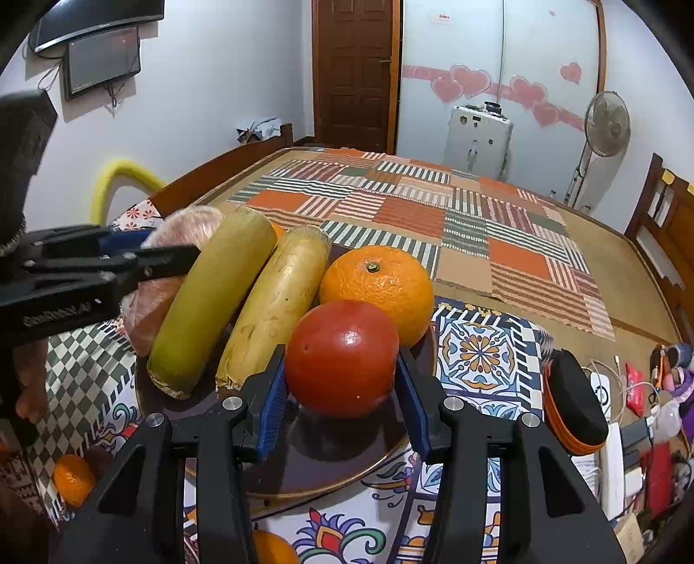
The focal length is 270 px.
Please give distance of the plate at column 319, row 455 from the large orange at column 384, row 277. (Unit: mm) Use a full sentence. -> The direct distance between the plate at column 319, row 455 and the large orange at column 384, row 277 works out to 94 mm.
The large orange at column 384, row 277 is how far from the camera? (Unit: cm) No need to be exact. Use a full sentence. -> The large orange at column 384, row 277 appears at a camera distance of 13 cm.
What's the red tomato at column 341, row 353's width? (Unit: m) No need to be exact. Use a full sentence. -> The red tomato at column 341, row 353 measures 0.04 m across.
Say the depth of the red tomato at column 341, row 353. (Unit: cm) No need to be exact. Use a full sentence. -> From the lens, the red tomato at column 341, row 353 is about 9 cm away.
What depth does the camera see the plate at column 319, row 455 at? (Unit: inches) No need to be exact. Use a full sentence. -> From where the picture was taken, the plate at column 319, row 455 is about 4 in away.
